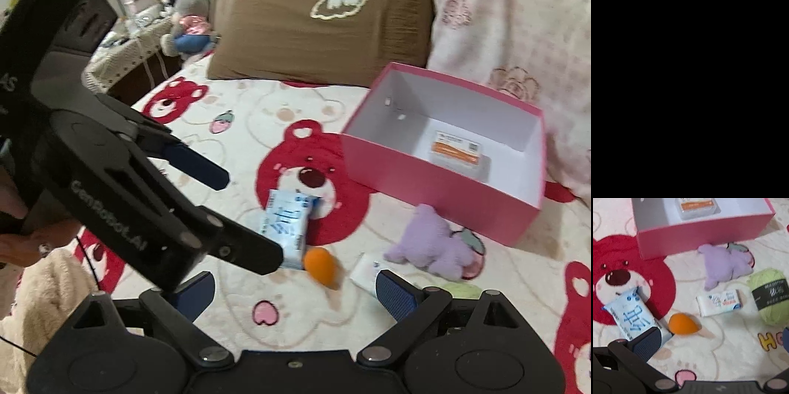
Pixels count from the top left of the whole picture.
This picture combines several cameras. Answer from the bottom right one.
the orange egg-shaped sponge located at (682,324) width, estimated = 5.5 centimeters
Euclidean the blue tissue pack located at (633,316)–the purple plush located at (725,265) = 20.5 centimeters
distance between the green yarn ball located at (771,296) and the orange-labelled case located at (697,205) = 26.6 centimeters
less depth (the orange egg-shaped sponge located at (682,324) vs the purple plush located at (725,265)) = the orange egg-shaped sponge
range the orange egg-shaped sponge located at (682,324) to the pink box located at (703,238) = 17.6 centimeters
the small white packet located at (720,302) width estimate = 4.1 centimeters
